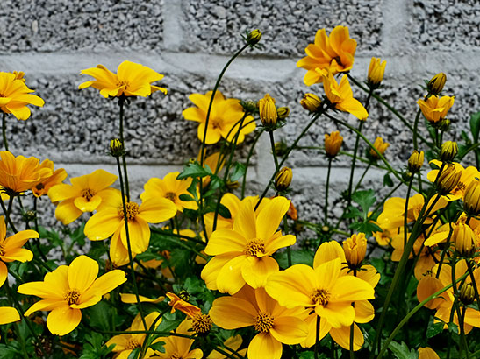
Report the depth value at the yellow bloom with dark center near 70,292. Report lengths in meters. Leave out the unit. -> 0.52
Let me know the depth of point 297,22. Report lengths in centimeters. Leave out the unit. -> 70
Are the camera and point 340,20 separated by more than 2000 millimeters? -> Nope
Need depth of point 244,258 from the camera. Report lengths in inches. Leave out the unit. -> 19
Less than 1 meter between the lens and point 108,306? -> Yep
